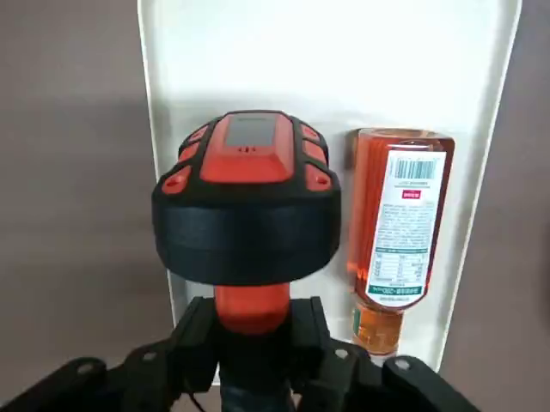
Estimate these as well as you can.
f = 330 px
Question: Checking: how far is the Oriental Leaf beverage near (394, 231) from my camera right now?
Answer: roughly 8.8in

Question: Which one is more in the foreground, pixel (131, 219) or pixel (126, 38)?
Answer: pixel (126, 38)

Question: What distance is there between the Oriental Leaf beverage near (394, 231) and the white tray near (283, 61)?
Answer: roughly 5.8in

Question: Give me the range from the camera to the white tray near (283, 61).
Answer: roughly 9.7in

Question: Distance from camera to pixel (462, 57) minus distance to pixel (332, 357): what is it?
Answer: roughly 5.6in

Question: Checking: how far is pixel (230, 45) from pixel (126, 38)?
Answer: roughly 3.1in

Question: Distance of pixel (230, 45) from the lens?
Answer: roughly 9.6in

